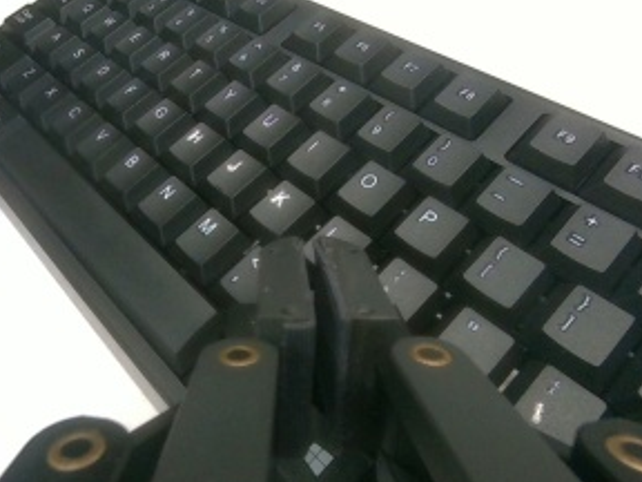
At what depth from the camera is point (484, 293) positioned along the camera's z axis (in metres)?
0.11

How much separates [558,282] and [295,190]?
2.61 inches

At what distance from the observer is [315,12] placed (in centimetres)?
17.3

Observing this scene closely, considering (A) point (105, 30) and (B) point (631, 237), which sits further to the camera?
(A) point (105, 30)

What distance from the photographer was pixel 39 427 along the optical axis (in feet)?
0.41

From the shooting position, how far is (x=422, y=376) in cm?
6.5

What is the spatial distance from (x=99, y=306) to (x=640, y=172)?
0.14 meters

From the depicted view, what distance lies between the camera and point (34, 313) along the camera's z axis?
143 millimetres

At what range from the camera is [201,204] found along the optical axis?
0.14 m

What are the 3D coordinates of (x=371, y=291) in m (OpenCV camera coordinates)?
(0.008, 0.008, 0.079)

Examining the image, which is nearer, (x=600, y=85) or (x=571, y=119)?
(x=571, y=119)

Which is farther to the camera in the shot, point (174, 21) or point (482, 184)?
point (174, 21)

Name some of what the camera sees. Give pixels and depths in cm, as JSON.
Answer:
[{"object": "keys", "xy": [284, 210], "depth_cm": 12.9}]

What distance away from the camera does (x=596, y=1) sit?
19.1 cm

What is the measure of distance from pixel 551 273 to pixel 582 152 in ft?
0.11

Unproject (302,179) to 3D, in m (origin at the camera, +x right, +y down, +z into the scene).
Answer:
(-0.006, -0.017, 0.135)

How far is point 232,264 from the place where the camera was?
0.413 feet

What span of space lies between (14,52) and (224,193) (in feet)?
0.42
